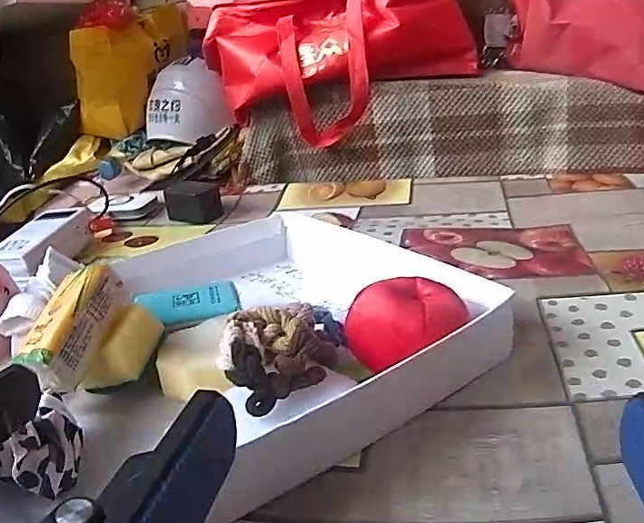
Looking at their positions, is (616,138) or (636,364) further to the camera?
(616,138)

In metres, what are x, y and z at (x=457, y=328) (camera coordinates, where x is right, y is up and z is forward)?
(0.069, -0.035, 0.283)

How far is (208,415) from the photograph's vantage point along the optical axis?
108mm

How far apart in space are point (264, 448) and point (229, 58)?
0.719m

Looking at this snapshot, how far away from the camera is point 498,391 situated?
28.5 cm

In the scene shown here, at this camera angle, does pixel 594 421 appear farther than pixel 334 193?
No

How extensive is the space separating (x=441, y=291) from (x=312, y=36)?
58.2 cm

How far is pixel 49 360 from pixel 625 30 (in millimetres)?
727

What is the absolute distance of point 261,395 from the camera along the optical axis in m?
0.253

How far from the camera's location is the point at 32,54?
1.164 m

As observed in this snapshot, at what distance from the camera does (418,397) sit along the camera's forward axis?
0.266 meters

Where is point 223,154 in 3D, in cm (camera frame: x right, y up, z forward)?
(-16.9, 17.7, 93.0)

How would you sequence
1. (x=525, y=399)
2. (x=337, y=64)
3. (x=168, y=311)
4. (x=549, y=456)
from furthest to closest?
(x=337, y=64)
(x=168, y=311)
(x=525, y=399)
(x=549, y=456)

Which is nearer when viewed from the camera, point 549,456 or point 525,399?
point 549,456

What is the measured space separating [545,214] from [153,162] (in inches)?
26.95

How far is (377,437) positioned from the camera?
10.20 inches

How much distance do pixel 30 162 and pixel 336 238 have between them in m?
0.828

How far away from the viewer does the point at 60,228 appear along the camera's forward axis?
0.539 meters

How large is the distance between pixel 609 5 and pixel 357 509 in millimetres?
701

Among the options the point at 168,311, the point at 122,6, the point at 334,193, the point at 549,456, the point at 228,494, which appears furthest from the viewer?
the point at 122,6

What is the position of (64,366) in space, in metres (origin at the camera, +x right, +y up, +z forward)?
(-0.133, -0.053, 0.263)

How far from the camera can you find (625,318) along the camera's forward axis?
33.1 cm

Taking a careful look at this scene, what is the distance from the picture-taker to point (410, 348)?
0.891ft
